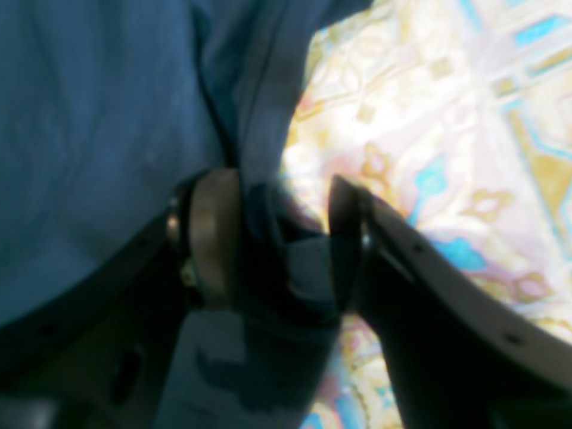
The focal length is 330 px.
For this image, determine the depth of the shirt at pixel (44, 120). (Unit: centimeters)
The shirt at pixel (44, 120) sits 16.1 centimeters from the camera.
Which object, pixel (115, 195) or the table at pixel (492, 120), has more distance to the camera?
Comparing pixel (115, 195) with the table at pixel (492, 120), the object at greater depth is pixel (115, 195).
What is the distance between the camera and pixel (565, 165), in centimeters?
The camera sees pixel (565, 165) at a depth of 12.0 centimeters.
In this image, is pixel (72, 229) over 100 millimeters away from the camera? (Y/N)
Y
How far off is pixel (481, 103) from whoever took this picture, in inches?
The distance from the camera to pixel (481, 103) is 5.0 inches.
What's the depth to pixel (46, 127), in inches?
Pixel (46, 127) sits 6.3 inches from the camera.
